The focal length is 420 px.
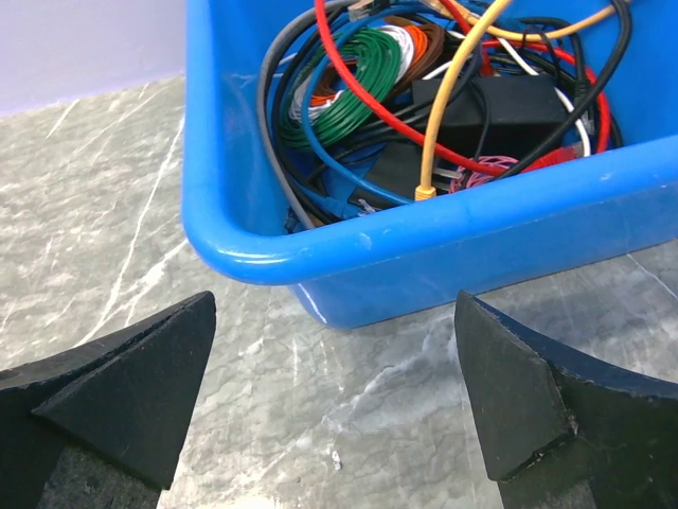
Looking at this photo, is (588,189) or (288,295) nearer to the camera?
(588,189)

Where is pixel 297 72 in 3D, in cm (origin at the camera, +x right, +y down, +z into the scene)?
(-4.2, -15.0, 34.9)

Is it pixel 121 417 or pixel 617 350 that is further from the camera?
pixel 617 350

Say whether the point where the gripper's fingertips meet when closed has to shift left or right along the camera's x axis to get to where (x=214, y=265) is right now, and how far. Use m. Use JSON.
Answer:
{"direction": "left", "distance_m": 0.042}

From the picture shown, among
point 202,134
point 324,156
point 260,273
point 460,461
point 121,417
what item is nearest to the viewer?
point 121,417

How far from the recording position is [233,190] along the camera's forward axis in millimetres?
178

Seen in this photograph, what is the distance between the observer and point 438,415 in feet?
0.742

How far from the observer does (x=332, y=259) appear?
14.4 cm

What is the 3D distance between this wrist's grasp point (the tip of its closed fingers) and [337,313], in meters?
0.083

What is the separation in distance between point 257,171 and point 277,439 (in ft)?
0.481

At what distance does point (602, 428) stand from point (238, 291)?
254 millimetres

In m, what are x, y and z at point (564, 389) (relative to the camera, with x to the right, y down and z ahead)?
(0.038, 0.024, 0.073)

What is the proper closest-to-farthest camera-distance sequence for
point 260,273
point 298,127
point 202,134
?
point 260,273, point 202,134, point 298,127

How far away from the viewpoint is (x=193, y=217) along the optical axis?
0.521 feet

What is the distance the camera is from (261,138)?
9.79 inches

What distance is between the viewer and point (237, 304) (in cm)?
28.2

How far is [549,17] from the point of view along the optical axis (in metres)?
0.344

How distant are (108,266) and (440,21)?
0.367m

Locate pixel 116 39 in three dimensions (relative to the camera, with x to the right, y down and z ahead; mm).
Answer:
(-242, -222, 432)

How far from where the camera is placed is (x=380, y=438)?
22.3 cm

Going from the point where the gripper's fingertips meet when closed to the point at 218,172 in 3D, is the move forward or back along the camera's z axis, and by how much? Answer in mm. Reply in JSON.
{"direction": "forward", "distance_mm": 26}

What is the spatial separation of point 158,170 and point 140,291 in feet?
0.423

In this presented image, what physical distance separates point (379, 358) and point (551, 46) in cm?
27.7

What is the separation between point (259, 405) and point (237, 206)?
12.6 centimetres

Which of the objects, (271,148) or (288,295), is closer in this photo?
(271,148)

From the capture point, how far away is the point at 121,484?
0.090m

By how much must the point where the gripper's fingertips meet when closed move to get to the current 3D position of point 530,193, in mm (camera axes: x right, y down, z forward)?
(72, -40, 1)
